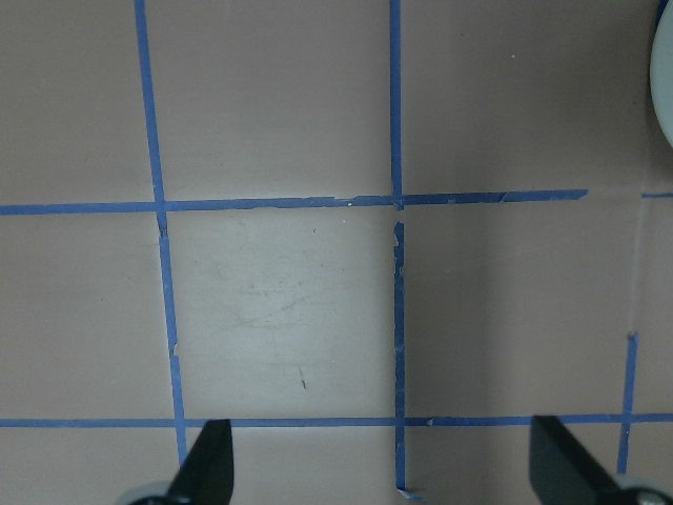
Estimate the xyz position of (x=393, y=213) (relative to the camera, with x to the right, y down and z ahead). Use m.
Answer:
(0.054, -0.041, 0.487)

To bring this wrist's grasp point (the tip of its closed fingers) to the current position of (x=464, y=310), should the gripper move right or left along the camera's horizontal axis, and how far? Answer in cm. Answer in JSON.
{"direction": "right", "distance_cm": 11.7}

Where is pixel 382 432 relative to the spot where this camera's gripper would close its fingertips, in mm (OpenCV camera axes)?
(34, 137, 372)

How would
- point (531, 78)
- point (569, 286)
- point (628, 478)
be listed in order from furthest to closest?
point (628, 478), point (569, 286), point (531, 78)

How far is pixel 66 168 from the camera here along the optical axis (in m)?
0.490

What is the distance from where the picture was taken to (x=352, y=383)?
52.3 cm

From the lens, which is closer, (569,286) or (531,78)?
(531,78)

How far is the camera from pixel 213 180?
1.598ft

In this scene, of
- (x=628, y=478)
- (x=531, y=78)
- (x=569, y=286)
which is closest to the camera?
(x=531, y=78)

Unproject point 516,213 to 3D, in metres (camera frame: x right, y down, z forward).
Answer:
(0.176, -0.041, 0.483)

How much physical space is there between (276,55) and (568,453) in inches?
17.05

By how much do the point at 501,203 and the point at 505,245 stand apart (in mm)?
43

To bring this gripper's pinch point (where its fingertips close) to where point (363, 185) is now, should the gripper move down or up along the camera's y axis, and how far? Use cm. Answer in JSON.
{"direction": "up", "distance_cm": 12.6}

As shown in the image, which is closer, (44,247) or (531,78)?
(531,78)

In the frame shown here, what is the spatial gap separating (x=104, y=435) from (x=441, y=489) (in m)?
0.380

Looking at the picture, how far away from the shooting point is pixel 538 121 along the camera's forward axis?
1.529 feet

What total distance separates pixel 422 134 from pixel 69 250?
14.91 inches

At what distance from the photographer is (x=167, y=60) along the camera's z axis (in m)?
0.467

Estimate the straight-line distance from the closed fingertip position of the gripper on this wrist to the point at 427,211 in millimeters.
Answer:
349

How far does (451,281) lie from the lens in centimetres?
49.9

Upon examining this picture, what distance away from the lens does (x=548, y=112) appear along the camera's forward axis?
1.523ft

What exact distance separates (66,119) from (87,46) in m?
0.073

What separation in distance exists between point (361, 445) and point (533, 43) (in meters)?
0.443

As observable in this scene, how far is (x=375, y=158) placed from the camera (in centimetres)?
47.8

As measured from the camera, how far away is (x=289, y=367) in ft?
1.711

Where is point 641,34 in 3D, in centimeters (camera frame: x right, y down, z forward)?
(28.0, -20.4, 44.8)

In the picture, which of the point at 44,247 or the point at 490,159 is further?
the point at 44,247
